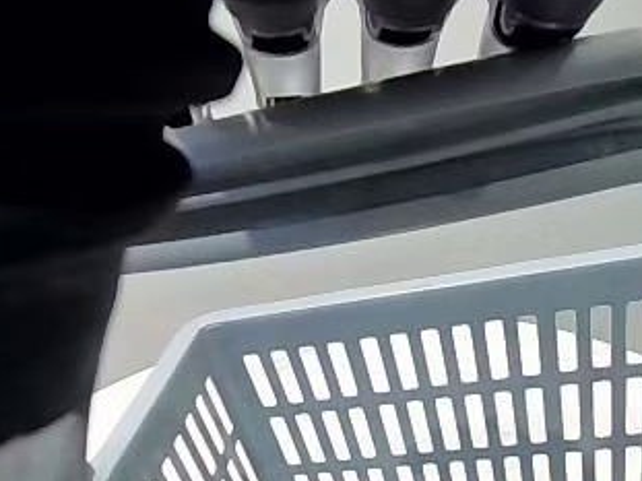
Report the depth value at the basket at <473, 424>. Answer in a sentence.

Its depth is about 32.4 centimeters.

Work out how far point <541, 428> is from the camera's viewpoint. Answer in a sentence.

It's roughly 31.9 centimeters from the lens.

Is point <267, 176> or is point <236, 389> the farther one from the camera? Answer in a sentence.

Point <236, 389> is further.

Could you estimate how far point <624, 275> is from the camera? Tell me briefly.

28.2 centimeters or so.

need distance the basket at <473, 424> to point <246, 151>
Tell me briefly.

Somewhere around 26.5 centimeters.

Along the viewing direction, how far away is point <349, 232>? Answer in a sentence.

Its depth is about 10.4 centimeters.

